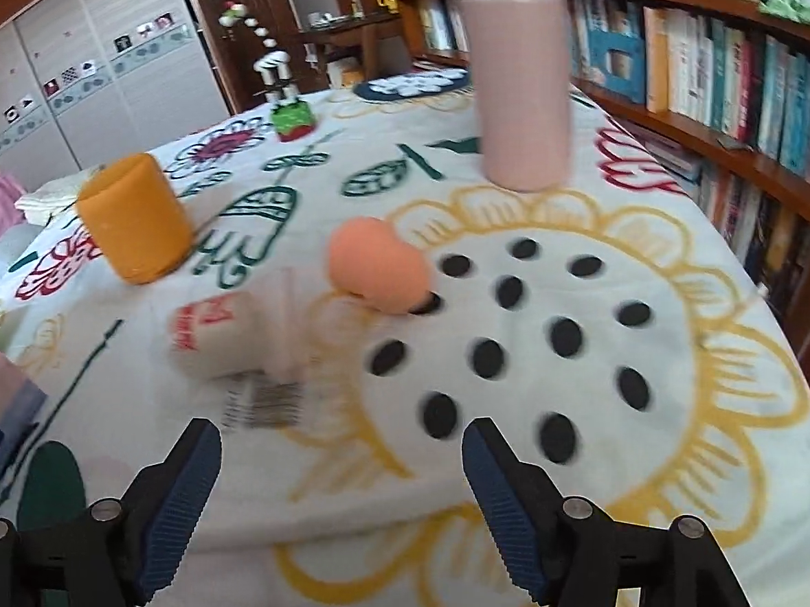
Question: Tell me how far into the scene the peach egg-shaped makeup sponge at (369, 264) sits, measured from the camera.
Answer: Approx. 19 centimeters.

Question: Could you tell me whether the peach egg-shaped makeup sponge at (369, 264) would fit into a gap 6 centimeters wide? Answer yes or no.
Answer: Yes.

